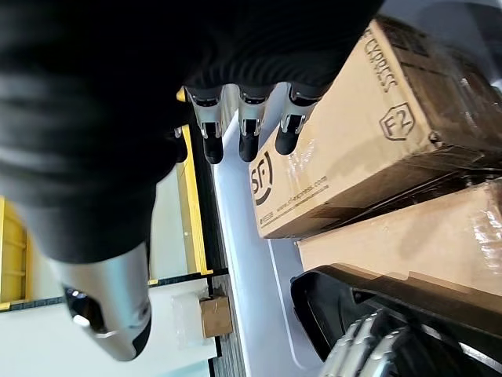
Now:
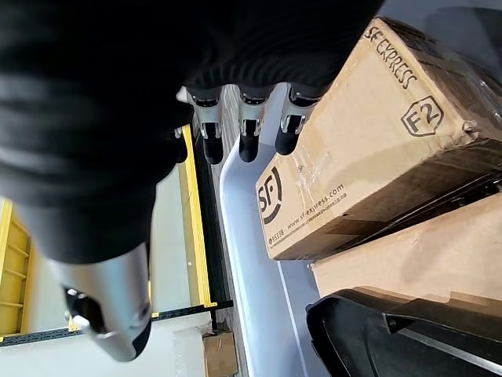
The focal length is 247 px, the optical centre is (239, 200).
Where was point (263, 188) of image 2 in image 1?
[255, 171]
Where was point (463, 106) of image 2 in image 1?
[436, 111]
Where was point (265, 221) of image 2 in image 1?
[257, 203]
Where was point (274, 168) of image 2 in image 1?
[266, 152]
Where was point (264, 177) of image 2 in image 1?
[257, 160]
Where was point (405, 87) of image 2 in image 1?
[386, 91]
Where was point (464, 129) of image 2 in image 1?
[430, 138]
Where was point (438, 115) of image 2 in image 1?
[411, 122]
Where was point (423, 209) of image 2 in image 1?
[397, 198]
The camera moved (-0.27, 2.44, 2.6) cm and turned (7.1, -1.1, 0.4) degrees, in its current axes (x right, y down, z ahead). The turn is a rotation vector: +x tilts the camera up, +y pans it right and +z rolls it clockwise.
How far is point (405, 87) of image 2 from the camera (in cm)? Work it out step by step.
In image 1: (386, 91)
Lens distortion: small
Without the rotation = (386, 91) rotated by (-7.1, 1.1, -0.4) degrees = (385, 124)
Disparity in y = 124 - 87 = 37 px
Pixels from centre = 124 - 200 = -76 px
Depth = (focal length × move down - pixels from centre × move ahead) / disparity = (247 × 2.44 - (-76) × 2.6) / 37 = (602.68 - (-197.6)) / 37 = 800.28 / 37 = 21.6 cm
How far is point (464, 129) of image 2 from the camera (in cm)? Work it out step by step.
In image 1: (430, 138)
Lens distortion: small
Without the rotation = (430, 138) rotated by (-7.1, 1.1, -0.4) degrees = (433, 168)
Disparity in y = 168 - 129 = 39 px
Pixels from centre = 168 - 200 = -32 px
Depth = (focal length × move down - pixels from centre × move ahead) / disparity = (247 × 2.44 - (-32) × 2.6) / 39 = (602.68 - (-83.2)) / 39 = 685.88 / 39 = 17.6 cm
